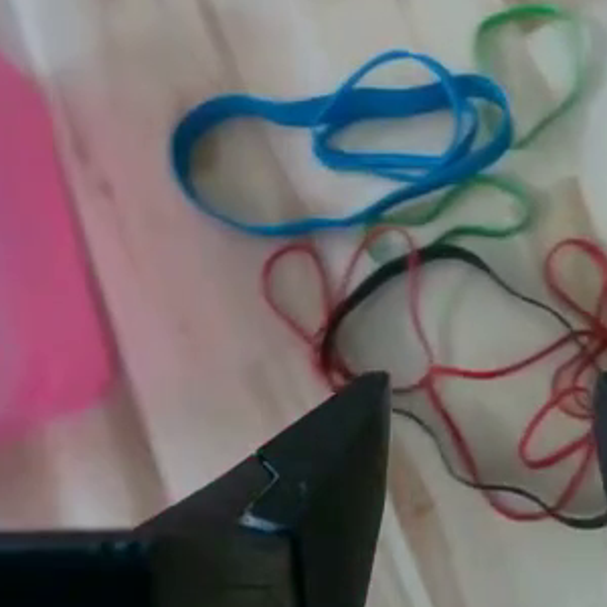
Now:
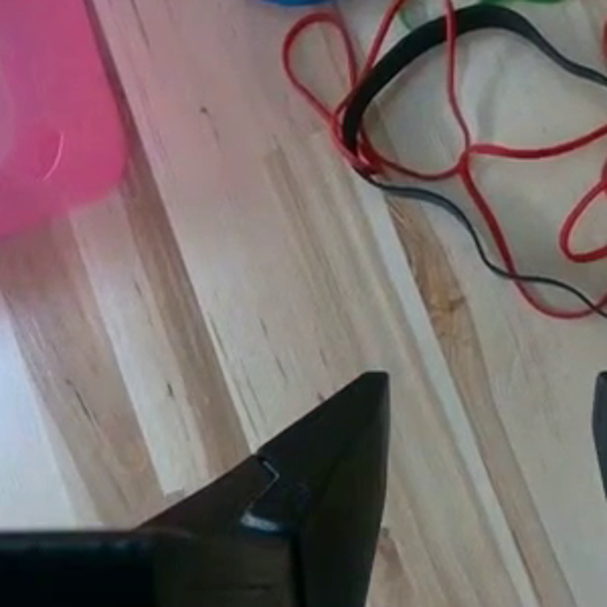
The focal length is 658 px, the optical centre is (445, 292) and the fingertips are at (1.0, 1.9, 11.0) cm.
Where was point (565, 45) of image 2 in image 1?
[512, 277]
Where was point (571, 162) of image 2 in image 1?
[523, 378]
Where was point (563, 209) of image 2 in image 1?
[520, 421]
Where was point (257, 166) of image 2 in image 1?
[235, 379]
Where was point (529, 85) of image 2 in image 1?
[482, 310]
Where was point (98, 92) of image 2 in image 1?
[86, 315]
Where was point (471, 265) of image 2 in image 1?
[438, 473]
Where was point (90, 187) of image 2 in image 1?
[73, 403]
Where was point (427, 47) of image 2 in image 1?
[391, 275]
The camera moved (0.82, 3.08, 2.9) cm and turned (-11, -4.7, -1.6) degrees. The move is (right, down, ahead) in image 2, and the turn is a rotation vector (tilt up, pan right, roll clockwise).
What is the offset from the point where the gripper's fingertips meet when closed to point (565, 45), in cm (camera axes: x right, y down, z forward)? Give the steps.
Same point in image 1: (512, 277)
Lens distortion: small
Corrected for the turn = (512, 277) rotated by (11, 4.7, 1.6) degrees = (572, 150)
Shift in y = 150 − 45 = 105 px
Pixels from centre = 150 − 292 = -142 px
Depth = (focal length × move down − pixels from centre × move ahead) ÷ shift = (658 × 3.08 − (-142) × 2.9) ÷ 105 = (2026.64 − (-411.8)) ÷ 105 = 2438.44 ÷ 105 = 23.2 cm
Right of the camera = (x − centre x) × depth ÷ focal length = (565 − 445) × 23.2 ÷ 658 = 4.2 cm
Down from the camera = (y − centre y) × depth ÷ focal length = (45 − 292) × 23.2 ÷ 658 = -8.7 cm
From the fingertips = (right, down, depth) − fingertips = (4.2, -8.7, 23.2) − (1.0, 1.9, 11.0) = (3.2, -10.6, 12.2) cm
Between the fingers? no
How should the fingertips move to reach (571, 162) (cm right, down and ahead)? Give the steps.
Same point in image 1: (523, 378)
Lens distortion: small
Corrected for the turn = (523, 378) rotated by (11, 4.7, 1.6) degrees = (577, 254)
Shift in y = 254 − 162 = 92 px
Pixels from centre = 254 − 292 = -38 px
Depth = (focal length × move down − pixels from centre × move ahead) ÷ shift = (658 × 3.08 − (-38) × 2.9) ÷ 92 = (2026.64 − (-110.2)) ÷ 92 = 2136.84 ÷ 92 = 23.2 cm
Right of the camera = (x − centre x) × depth ÷ focal length = (571 − 445) × 23.2 ÷ 658 = 4.4 cm
Down from the camera = (y − centre y) × depth ÷ focal length = (162 − 292) × 23.2 ÷ 658 = -4.6 cm
From the fingertips = (right, down, depth) − fingertips = (4.4, -4.6, 23.2) − (1.0, 1.9, 11.0) = (3.4, -6.5, 12.2) cm
Between the fingers? no
